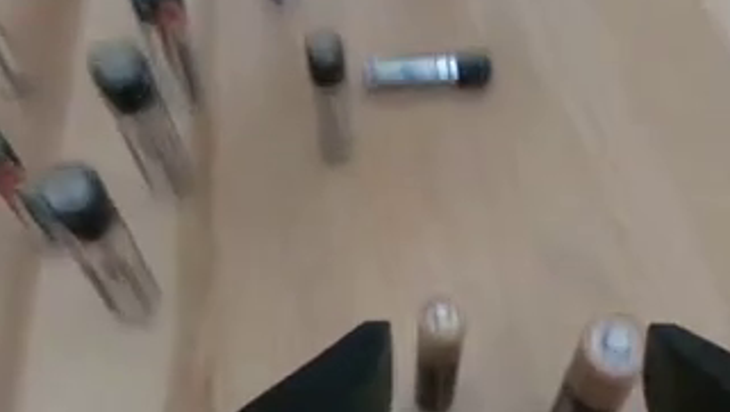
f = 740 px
Query: Depth of point (76, 388) from the viewer in mm?
Result: That's 193 millimeters.
Query: What depth would a depth sensor at the camera report for point (253, 206) in mm?
Result: Depth: 226 millimeters.
Query: Depth to point (233, 42), please. Give it in mm.
Result: Point (233, 42) sits about 271 millimeters away.
Query: How far does point (687, 192) lie from the point of view of this shot in mm?
Result: It's 220 millimeters away.
Query: Does the camera see point (715, 165) from a shorter distance than point (57, 174)? Answer yes or no.
Result: no
Query: Is distance camera to point (351, 149) smaller than 530 millimeters? Answer yes or no.
Result: yes
Query: What is the Euclidean distance between point (253, 206) and point (687, 192) in mm?
Result: It's about 133 millimeters.
